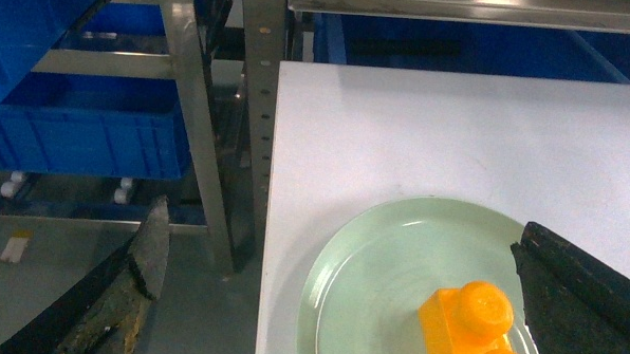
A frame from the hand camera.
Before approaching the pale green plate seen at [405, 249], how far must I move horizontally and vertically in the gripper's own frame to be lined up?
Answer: Go 59 millimetres right and 127 millimetres down.
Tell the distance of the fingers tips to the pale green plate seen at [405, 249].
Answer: Estimated at 190 millimetres.
